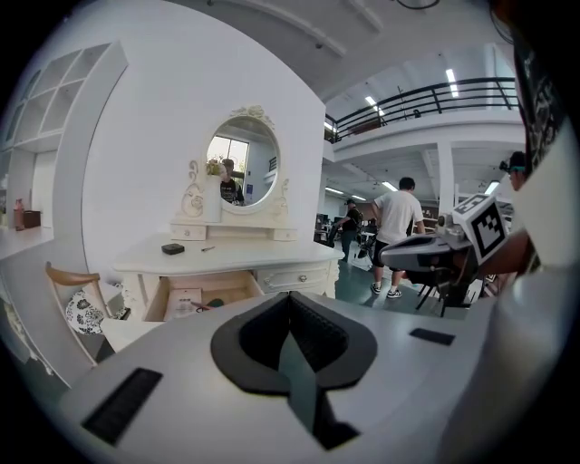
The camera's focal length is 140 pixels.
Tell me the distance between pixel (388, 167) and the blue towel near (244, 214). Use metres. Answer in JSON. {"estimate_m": null}
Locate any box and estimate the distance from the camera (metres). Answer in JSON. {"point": [172, 248], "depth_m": 0.39}
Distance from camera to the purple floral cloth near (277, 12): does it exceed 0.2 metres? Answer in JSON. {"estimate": null}
